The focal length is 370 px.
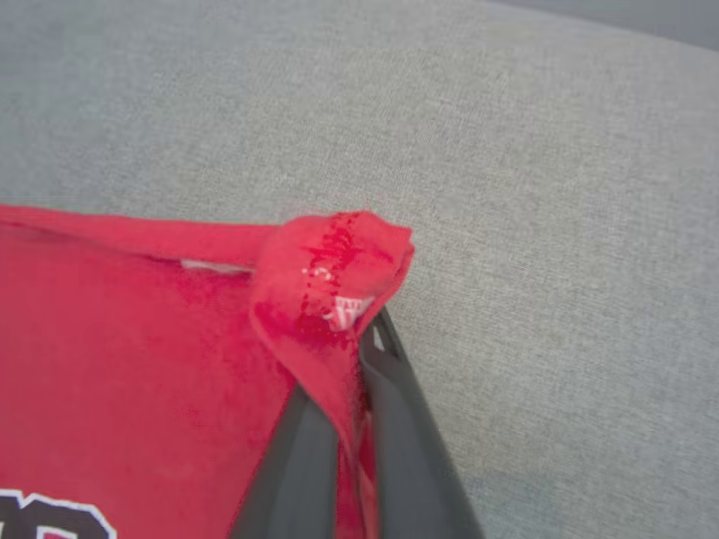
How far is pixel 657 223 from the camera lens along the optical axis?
0.631 ft

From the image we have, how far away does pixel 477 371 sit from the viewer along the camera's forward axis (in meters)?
0.18

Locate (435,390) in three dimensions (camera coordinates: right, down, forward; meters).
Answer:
(0.036, 0.058, 0.178)

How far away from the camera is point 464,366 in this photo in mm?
179

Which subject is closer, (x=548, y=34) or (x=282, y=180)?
(x=282, y=180)

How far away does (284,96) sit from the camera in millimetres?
225

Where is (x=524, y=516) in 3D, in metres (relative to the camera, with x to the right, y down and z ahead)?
(0.074, 0.110, 0.165)

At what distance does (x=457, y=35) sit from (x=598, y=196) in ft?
0.45

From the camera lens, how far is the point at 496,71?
22.6 cm

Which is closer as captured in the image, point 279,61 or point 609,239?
point 609,239

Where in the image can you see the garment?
(328, 270)

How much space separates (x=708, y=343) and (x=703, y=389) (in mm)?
22

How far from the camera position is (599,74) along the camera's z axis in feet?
0.73

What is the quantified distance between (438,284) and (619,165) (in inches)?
4.74

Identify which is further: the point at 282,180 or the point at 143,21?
the point at 143,21

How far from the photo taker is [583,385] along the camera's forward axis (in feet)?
0.57

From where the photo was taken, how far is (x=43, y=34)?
10.23 inches

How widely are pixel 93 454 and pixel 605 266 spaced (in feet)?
0.85
